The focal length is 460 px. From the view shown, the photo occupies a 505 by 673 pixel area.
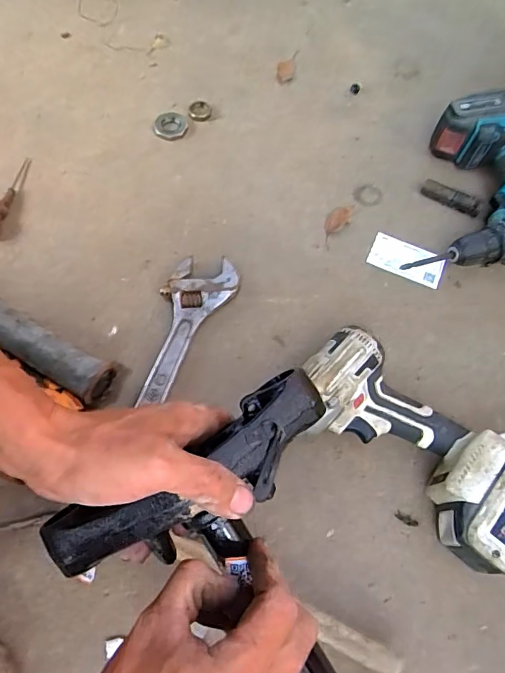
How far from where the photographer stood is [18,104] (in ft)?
2.192

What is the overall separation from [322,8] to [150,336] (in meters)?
0.637

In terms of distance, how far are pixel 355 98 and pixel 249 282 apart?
347mm

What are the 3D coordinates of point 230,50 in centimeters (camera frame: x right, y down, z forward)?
(-3.5, -45.3, 72.6)

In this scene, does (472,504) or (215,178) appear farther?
(215,178)

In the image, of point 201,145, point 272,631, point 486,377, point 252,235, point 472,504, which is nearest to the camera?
point 272,631

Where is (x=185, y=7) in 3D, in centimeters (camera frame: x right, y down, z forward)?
(-11.2, -55.2, 77.0)

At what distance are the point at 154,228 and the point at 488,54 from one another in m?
0.611

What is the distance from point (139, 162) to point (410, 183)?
0.368m

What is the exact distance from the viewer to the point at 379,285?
0.552 metres

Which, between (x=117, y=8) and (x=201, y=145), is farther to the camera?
(x=117, y=8)

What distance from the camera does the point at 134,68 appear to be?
713 millimetres

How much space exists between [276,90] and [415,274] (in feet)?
1.173

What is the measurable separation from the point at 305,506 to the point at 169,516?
0.210 m

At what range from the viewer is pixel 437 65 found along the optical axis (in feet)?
2.272

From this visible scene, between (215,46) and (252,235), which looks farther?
(215,46)

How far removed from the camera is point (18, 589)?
0.406 m

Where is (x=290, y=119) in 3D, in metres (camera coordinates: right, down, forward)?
(0.054, -0.313, 0.662)

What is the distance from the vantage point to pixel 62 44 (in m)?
0.743

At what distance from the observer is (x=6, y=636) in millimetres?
390

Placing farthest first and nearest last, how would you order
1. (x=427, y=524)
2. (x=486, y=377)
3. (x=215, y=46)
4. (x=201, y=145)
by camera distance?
1. (x=215, y=46)
2. (x=201, y=145)
3. (x=486, y=377)
4. (x=427, y=524)

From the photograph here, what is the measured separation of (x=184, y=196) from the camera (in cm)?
60.0

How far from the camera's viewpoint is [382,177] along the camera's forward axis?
61.8cm
